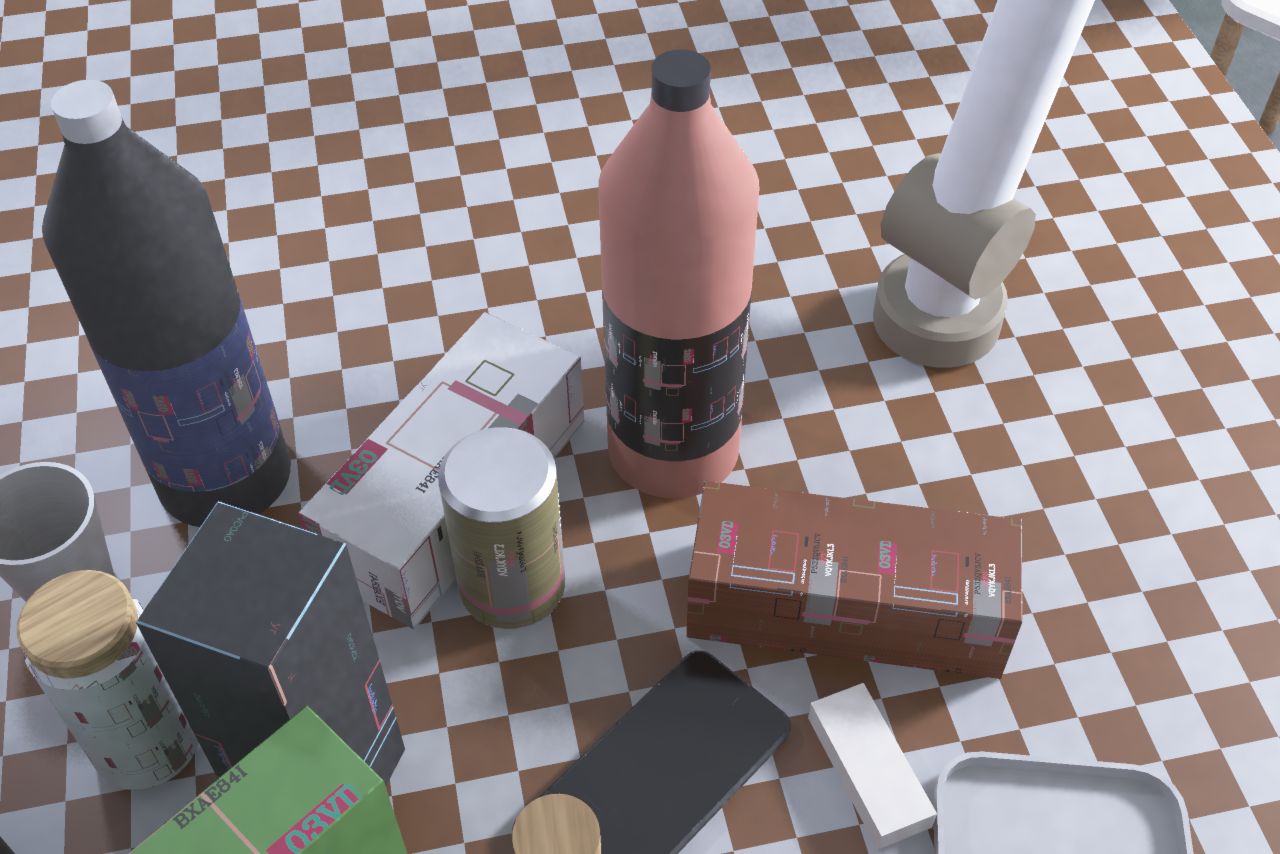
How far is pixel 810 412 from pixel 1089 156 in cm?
35.1

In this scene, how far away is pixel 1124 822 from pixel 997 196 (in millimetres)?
386

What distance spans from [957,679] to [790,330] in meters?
0.291

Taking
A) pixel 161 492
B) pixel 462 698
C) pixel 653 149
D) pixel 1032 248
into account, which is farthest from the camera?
pixel 1032 248

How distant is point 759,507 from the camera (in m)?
0.877

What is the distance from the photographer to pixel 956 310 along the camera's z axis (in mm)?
1009

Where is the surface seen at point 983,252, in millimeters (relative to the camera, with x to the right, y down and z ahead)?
(218, -111, 939)

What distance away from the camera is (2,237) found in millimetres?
1117

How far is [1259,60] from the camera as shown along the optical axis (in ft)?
8.269

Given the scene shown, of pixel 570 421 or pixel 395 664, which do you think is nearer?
pixel 395 664

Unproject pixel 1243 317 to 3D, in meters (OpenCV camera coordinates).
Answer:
(0.432, -0.078, 1.059)

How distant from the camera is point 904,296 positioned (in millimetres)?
1026

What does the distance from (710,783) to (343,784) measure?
0.862 feet

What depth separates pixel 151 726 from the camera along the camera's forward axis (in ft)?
2.605

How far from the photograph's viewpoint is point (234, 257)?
110.3 cm

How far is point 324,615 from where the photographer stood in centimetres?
68.6
